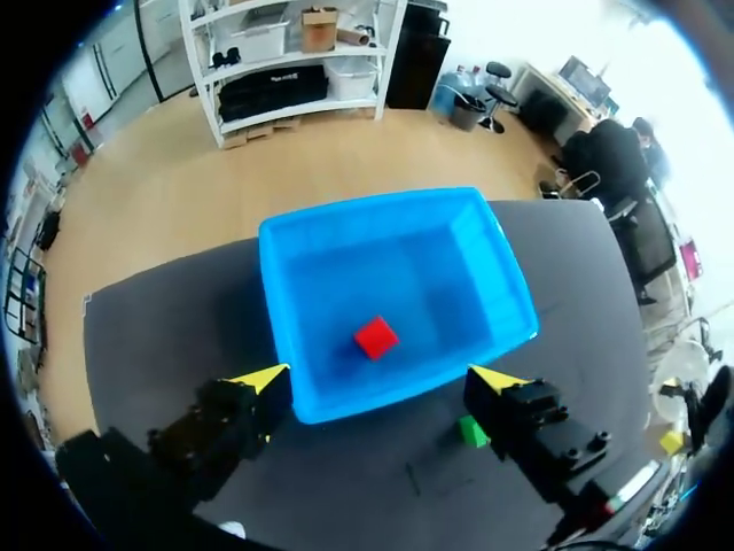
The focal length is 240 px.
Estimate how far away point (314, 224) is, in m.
0.20
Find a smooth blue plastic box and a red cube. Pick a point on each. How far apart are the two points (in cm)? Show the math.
Smooth blue plastic box: at (447, 276), depth ≈ 27.2 cm
Red cube: at (375, 338), depth ≈ 20.6 cm
Gap across the image ≈ 10.0 cm
Depth gap = 27.2 - 20.6 = 6.6 cm
Distance = sqrt(gap across the image^2 + depth gap^2) = sqrt(10.0^2 + 6.6^2) = 12.0 cm
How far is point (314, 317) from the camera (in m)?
0.23
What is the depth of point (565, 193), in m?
1.42
